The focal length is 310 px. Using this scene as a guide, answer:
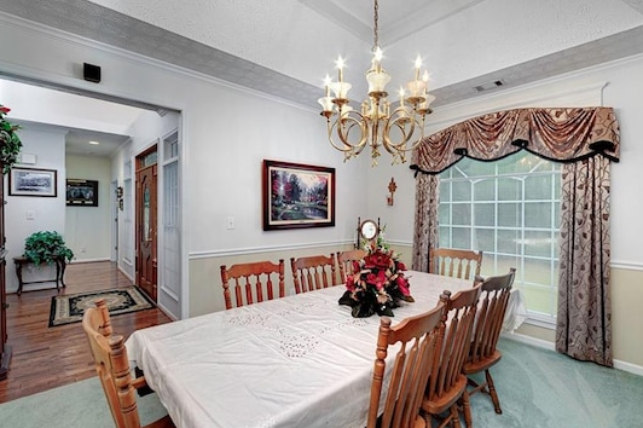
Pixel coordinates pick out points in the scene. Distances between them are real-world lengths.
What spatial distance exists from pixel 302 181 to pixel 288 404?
122 inches

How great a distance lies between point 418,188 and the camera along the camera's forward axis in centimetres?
396

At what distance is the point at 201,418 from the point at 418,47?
3.69 metres

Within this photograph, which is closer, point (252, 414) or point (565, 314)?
point (252, 414)

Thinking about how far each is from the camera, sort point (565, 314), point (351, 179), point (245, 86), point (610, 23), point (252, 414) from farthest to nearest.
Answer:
point (351, 179) → point (245, 86) → point (565, 314) → point (610, 23) → point (252, 414)

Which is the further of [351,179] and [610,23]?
[351,179]

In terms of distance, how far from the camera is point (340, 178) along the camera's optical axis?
14.4 feet

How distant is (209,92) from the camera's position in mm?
3201

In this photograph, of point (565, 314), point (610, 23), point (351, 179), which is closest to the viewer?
point (610, 23)

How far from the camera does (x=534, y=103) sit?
313 centimetres

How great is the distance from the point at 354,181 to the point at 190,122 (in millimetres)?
2355

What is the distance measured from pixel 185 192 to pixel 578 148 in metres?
3.65

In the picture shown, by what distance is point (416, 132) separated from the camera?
4179 mm

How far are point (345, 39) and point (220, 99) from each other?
145 cm

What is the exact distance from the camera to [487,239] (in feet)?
11.6

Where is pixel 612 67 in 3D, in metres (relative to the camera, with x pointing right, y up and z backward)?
(2.57, 1.30, -2.71)

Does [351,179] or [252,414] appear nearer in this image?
[252,414]

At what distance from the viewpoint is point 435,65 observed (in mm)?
3352

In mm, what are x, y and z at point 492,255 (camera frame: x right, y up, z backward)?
(1961, -479, -3504)

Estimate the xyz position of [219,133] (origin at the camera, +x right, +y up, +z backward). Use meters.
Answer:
(-1.05, 0.83, -3.27)

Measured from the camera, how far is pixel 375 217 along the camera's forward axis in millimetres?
4636

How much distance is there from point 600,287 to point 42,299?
273 inches

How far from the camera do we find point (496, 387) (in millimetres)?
2402
